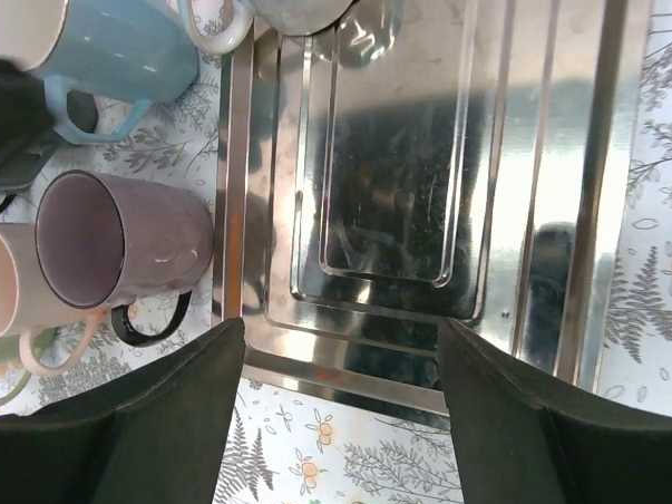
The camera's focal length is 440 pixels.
Suppose the wrist-camera picture is spun 180 degrees. Of the white mug near (22, 306) or the pale blue cup, which ends up closer to the image's top?
Answer: the white mug
Reading this photo left to right like a line of text, which comes first, the white mug near (22, 306) or the pale blue cup?
Answer: the white mug
If a waterline drawn on the image rose steadily from its bottom edge, which of the pale blue cup or the purple mug near (94, 245) would it reach last?
Answer: the pale blue cup
Placing a thin print of this photo face down on a lightbox and looking down through the paper, which side would the pale blue cup appear on: right or left?
Answer: right
Turning the camera which way, left or right, would succeed in moving the white mug near (22, 306) toward the centre of the frame?
Answer: left
Holding the purple mug near (94, 245) still, which way must the gripper be shifted, left or right as the camera sees it, to end up at the purple mug near (94, 245)?
Answer: left
